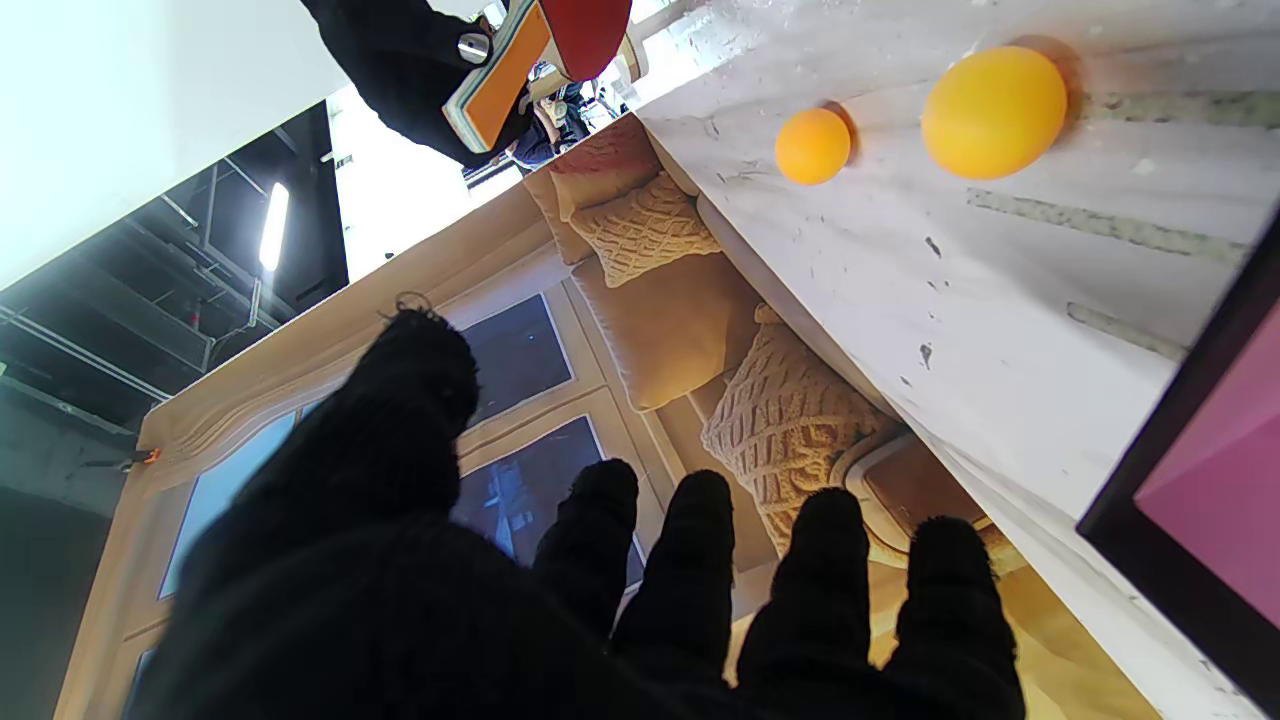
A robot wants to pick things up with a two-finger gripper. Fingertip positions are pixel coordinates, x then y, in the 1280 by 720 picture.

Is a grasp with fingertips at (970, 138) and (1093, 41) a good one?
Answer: Yes

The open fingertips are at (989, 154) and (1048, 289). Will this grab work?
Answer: No

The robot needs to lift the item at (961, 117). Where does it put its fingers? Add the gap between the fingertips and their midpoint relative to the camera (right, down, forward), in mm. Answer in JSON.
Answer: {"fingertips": [[985, 13], [1048, 177]], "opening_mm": 56, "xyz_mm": [122, -86, 173]}

